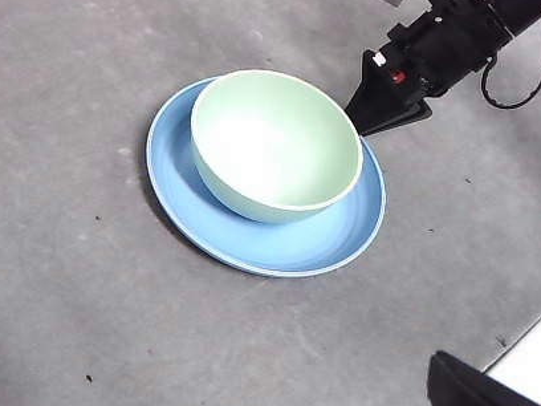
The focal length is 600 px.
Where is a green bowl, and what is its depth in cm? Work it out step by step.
Pixel: (276, 147)
Edges: (192, 146), (361, 146)
Size in pixels = 361 - 192 = 169 px
Physical size ≈ 13.5 cm
Depth = focal length × physical size / size in pixels = 600 × 13.5 / 169 = 47.9 cm
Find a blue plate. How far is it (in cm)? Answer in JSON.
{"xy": [314, 246], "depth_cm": 47.4}
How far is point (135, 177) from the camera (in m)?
0.48
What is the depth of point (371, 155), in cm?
52.0
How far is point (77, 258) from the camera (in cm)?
42.8
